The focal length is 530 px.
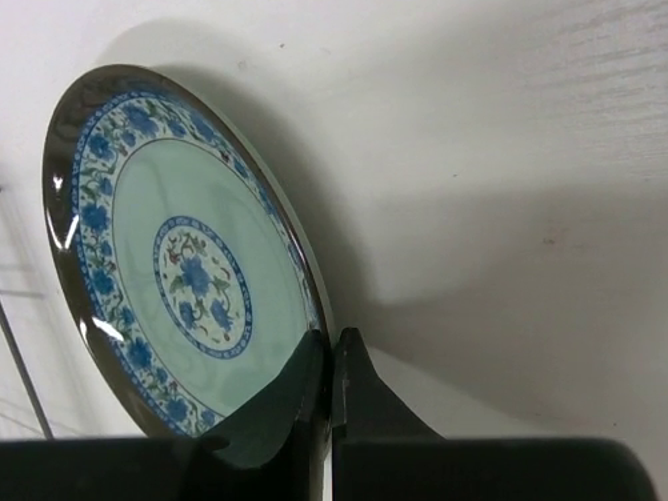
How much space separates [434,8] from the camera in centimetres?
10.8

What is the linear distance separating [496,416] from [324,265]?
6.1 centimetres

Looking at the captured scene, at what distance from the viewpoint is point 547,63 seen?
98 millimetres

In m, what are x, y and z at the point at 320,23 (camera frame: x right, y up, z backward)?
(-0.003, 0.053, -0.125)

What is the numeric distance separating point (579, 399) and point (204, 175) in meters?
0.119

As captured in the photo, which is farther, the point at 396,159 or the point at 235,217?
the point at 235,217

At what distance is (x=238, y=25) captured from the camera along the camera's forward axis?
14.0cm

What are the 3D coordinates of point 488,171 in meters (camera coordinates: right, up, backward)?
(0.033, 0.017, -0.112)

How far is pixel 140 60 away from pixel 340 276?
9.4 centimetres

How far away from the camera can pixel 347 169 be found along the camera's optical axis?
13.4cm

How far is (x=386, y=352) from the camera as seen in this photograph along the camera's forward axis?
14.5 centimetres

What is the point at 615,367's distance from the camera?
0.108m

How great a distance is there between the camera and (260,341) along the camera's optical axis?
17.1cm

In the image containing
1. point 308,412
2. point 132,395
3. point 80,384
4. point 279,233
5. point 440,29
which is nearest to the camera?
point 308,412

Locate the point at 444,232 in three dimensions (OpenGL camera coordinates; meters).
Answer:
(0.026, 0.004, -0.122)

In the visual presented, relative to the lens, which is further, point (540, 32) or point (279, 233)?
point (279, 233)

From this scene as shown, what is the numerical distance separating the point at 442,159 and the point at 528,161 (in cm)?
1.9

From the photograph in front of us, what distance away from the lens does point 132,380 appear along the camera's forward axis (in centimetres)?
21.9

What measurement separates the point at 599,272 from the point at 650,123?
0.098ft

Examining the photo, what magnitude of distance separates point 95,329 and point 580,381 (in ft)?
0.626

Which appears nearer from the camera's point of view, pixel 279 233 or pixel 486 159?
pixel 486 159

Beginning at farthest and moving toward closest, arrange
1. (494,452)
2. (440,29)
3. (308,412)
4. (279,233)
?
(279,233) → (440,29) → (308,412) → (494,452)

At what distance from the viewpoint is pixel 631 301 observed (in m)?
0.102
